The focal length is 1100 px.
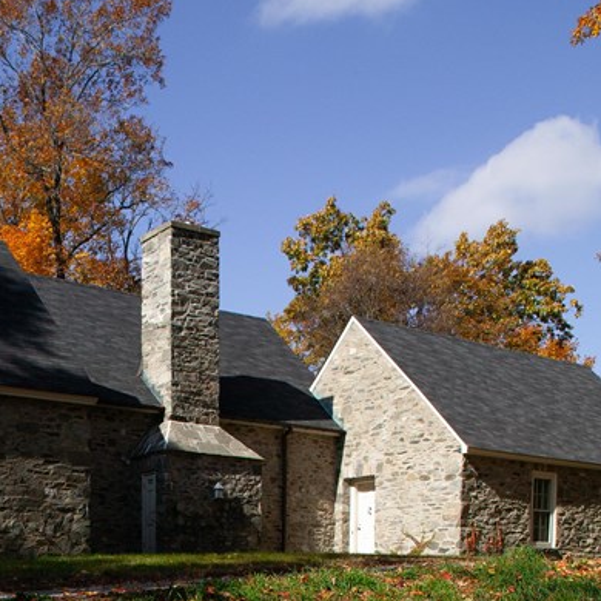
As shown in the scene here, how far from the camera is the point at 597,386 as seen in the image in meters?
29.5

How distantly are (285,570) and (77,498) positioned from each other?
18.0 ft

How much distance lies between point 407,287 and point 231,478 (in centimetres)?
2306

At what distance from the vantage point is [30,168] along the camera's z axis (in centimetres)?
3088

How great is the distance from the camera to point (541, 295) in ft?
143

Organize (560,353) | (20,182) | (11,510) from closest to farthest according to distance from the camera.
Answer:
1. (11,510)
2. (20,182)
3. (560,353)

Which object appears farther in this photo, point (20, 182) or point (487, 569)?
point (20, 182)

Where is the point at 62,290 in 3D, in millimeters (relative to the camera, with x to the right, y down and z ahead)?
(-5009, -216, 23066)

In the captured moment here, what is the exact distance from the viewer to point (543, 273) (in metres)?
43.9

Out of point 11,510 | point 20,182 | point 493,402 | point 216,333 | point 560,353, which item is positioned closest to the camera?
point 11,510

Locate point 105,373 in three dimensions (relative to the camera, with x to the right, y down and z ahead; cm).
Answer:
(-358, 134, 2009)

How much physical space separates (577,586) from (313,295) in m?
33.1

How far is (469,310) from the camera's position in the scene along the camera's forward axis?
141 feet

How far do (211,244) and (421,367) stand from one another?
643 cm

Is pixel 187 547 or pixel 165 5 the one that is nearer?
pixel 187 547

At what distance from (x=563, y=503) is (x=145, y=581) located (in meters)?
13.8

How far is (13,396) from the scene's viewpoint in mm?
16844

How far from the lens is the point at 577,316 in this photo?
143ft

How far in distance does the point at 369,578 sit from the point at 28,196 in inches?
879

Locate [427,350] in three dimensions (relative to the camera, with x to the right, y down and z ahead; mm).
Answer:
(2960, 1176, 25983)

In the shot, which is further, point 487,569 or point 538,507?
point 538,507

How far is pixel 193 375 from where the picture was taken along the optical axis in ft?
65.4

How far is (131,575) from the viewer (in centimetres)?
1255
